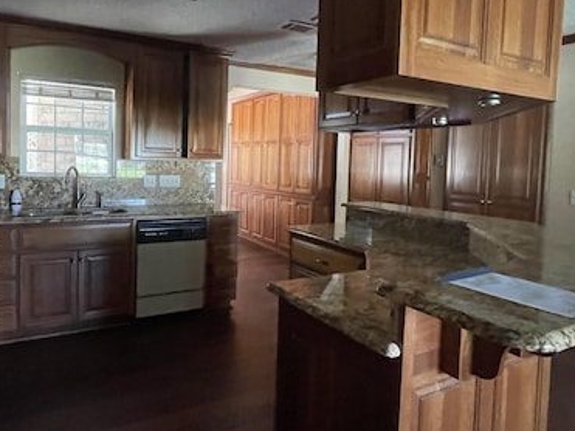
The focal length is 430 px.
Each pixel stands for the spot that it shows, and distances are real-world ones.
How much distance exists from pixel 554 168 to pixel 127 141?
3543mm

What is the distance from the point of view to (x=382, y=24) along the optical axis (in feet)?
4.14

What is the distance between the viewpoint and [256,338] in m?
3.43

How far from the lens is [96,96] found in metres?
3.53

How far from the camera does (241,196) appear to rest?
25.2 ft

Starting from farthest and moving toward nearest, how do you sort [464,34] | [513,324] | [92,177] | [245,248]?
[245,248] → [92,177] → [464,34] → [513,324]

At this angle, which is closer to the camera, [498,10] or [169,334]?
[498,10]

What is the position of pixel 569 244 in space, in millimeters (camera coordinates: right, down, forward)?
(1278, 116, 2244)

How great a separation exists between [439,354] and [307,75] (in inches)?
159

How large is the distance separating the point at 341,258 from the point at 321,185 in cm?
338

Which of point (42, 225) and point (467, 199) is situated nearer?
point (42, 225)

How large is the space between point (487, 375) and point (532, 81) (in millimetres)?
979

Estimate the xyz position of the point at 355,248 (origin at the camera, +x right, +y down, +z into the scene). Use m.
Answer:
(0.36, 0.17, 2.53)

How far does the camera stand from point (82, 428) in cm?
216

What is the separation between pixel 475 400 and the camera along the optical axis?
1471 millimetres

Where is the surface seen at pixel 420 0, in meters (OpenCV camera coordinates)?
(0.36, -0.61, 1.24)

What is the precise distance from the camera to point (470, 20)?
1.37 m

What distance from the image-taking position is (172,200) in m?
4.20

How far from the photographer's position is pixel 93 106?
3.55 metres

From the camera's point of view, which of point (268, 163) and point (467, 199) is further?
point (268, 163)

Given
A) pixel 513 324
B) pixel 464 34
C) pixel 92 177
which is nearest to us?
pixel 513 324

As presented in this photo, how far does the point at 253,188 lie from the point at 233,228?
135 inches

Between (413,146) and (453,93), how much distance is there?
3107 millimetres
